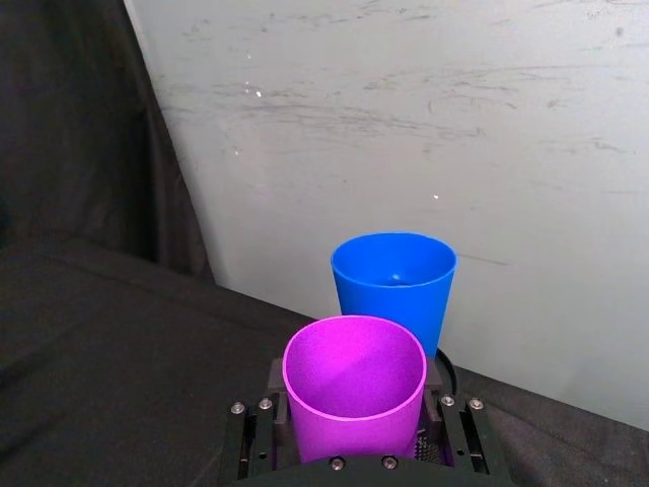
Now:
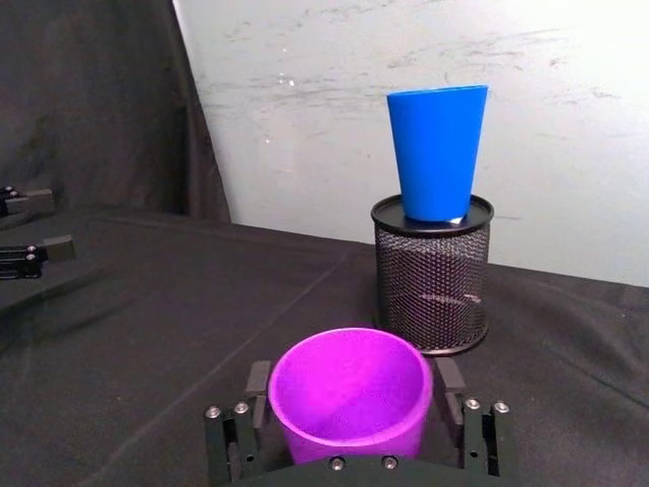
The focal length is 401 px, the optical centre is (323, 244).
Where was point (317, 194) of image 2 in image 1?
[291, 213]
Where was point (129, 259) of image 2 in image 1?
[68, 333]
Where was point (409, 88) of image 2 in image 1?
[387, 115]
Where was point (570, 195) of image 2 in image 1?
[561, 247]
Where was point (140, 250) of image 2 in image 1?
[82, 318]
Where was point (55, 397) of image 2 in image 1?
out of view
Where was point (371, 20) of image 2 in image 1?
[345, 33]
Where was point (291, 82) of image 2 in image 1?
[258, 93]
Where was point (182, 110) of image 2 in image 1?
[140, 116]
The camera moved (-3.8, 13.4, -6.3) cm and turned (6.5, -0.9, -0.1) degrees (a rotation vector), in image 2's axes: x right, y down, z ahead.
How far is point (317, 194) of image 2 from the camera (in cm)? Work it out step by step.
Same point in image 1: (291, 213)
Lens distortion: small
Without the rotation = (291, 213) rotated by (-6.5, 0.9, 0.1) degrees = (297, 259)
Disparity in y = 259 - 194 = 65 px
Pixels from centre = 259 - 244 = 15 px
Depth = (focal length × move down - pixels from centre × move ahead) / disparity = (401 × 13.4 - 15 × (-6.3)) / 65 = (5373.4 - (-94.5)) / 65 = 5467.9 / 65 = 84.1 cm
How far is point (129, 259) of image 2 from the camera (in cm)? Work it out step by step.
Same point in image 1: (68, 333)
Lens distortion: small
Without the rotation = (68, 333) rotated by (-6.5, 0.9, 0.1) degrees = (69, 381)
Disparity in y = 381 - 259 = 122 px
Pixels from centre = 381 - 244 = 137 px
Depth = (focal length × move down - pixels from centre × move ahead) / disparity = (401 × 13.4 - 137 × (-6.3)) / 122 = (5373.4 - (-863.1)) / 122 = 6236.5 / 122 = 51.1 cm
